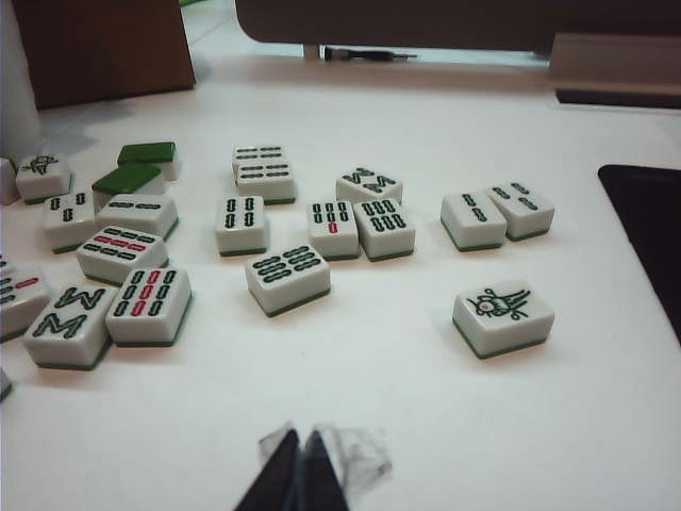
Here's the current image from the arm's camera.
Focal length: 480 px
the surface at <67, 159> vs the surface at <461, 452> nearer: The surface at <461, 452>
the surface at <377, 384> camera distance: 24.8cm
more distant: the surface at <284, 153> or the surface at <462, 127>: The surface at <462, 127>
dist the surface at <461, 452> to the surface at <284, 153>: 28.2cm
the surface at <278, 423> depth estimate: 23.1cm
